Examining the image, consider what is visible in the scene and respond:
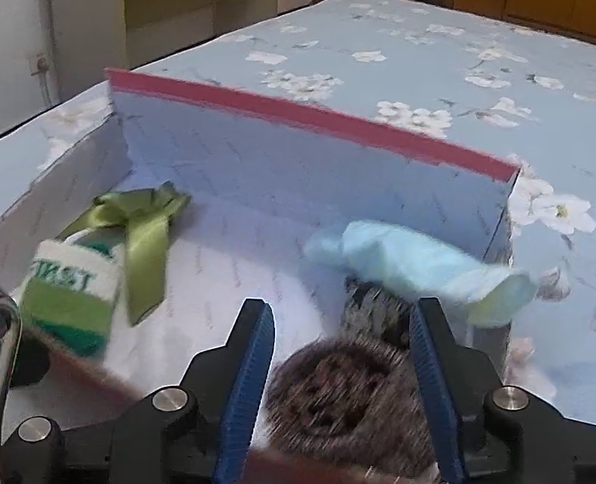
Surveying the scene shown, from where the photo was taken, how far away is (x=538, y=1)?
7.161 feet

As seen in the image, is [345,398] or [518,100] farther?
[518,100]

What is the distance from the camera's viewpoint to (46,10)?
1.291 metres

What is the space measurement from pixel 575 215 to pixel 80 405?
0.382 meters

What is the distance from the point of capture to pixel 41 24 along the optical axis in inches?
51.26

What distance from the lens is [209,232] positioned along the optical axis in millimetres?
307

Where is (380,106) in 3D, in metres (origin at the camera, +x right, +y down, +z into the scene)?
(0.093, -0.153, 0.505)

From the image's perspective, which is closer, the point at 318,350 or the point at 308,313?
the point at 318,350

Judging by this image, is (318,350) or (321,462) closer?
(321,462)

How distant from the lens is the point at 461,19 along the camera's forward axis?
1.056 metres

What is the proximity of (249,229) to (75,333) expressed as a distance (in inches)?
5.35

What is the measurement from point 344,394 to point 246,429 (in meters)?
0.081

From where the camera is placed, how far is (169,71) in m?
0.587

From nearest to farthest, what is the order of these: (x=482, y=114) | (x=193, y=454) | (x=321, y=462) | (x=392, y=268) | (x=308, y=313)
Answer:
(x=193, y=454) < (x=321, y=462) < (x=392, y=268) < (x=308, y=313) < (x=482, y=114)

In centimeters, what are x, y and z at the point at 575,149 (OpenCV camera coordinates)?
(31.4, -10.0, 45.3)

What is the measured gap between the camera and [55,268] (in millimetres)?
231

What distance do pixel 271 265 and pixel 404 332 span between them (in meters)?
0.103

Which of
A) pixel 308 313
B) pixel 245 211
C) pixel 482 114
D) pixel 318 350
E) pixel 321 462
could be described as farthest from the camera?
pixel 482 114

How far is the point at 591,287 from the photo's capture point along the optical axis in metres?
0.258

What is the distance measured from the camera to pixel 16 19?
47.35 inches

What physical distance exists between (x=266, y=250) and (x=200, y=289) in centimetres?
5.0

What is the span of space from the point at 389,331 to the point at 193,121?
183 mm

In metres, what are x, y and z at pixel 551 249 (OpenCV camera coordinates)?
(0.179, 0.009, 0.295)
